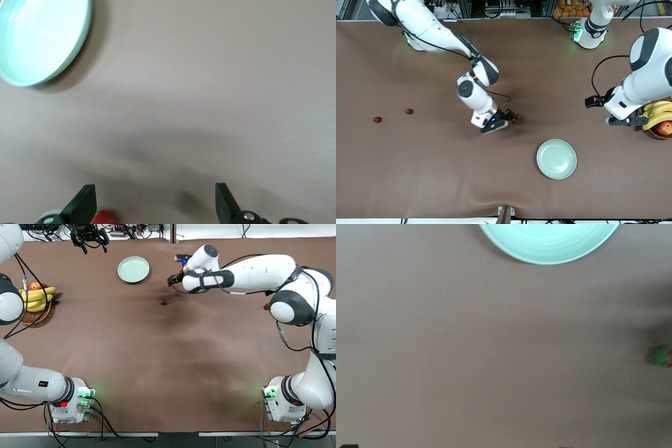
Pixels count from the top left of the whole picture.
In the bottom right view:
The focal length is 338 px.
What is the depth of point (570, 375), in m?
0.499
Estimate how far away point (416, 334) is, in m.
0.471
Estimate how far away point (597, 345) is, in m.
0.486
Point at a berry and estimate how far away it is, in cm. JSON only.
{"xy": [664, 355], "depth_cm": 48.2}
